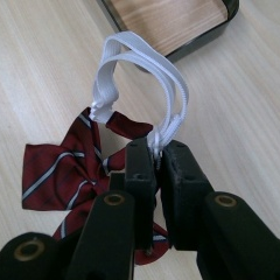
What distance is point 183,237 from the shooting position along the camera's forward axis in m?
0.078

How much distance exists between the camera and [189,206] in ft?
0.250

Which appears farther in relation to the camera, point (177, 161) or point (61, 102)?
point (61, 102)

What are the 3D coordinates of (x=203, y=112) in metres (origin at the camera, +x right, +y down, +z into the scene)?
(0.058, -0.025, 0.235)

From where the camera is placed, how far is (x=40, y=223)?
0.755 ft

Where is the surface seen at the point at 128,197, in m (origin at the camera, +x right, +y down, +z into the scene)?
(-0.003, 0.017, 0.073)

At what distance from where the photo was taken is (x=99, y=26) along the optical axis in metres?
0.241

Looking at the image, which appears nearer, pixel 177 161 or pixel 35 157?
pixel 177 161

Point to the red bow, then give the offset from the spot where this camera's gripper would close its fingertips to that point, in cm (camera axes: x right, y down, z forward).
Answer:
(62,169), offset (-6.8, 1.6, 9.5)

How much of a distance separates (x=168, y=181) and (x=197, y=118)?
156 mm

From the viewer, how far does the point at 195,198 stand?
76 millimetres

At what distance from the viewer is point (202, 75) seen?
23.7 cm

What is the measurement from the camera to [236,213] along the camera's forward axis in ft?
0.217

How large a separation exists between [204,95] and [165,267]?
0.160 m

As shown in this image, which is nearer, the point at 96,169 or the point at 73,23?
the point at 96,169

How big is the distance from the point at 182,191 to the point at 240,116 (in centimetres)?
18.1

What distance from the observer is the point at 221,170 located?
23.1cm
